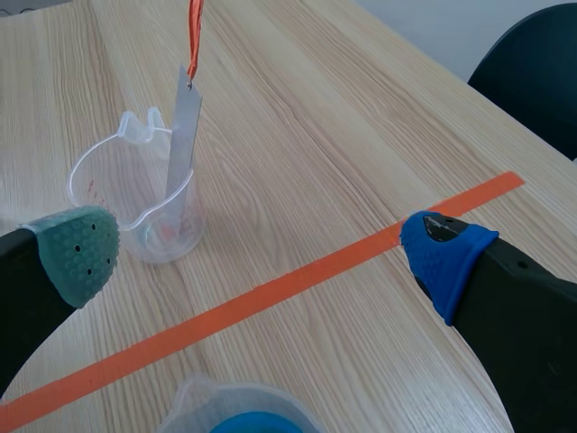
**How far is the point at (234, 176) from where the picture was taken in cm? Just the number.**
36.9

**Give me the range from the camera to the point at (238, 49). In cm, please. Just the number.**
51.0

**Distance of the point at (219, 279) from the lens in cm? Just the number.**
30.3

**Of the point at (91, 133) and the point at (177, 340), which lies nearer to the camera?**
point at (177, 340)

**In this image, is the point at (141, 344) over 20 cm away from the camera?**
yes

